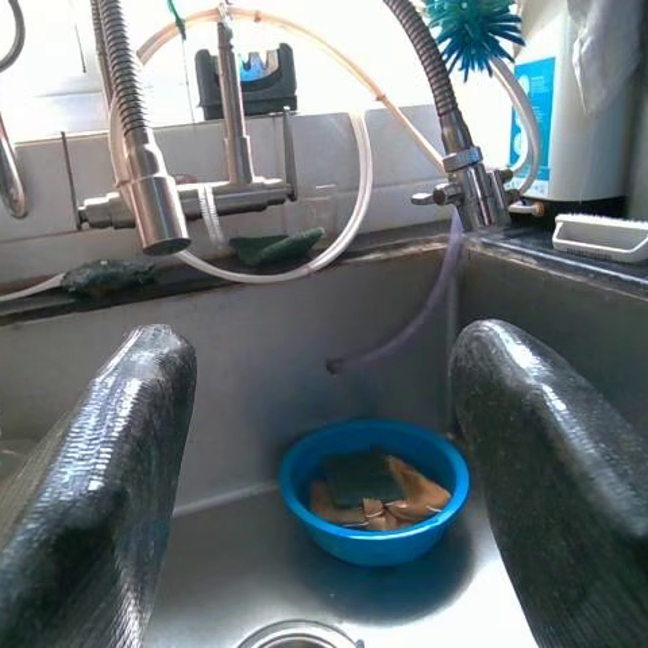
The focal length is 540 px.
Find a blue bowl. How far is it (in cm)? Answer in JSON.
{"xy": [420, 446], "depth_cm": 50.0}
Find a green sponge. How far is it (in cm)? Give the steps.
Location: (258, 250)
Opposite edges: (236, 253), (315, 243)
Span in the image = √((315 - 236)² + (253 - 243)²) = 80 px
Real span ≈ 7.3 cm
Depth = focal length · real span / span in the image = 540 · 7.3 / 80 = 49.3 cm
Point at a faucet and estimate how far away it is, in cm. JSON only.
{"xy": [153, 203], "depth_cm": 24.8}
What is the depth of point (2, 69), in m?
0.429
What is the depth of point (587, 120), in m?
0.427
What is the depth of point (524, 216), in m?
0.507
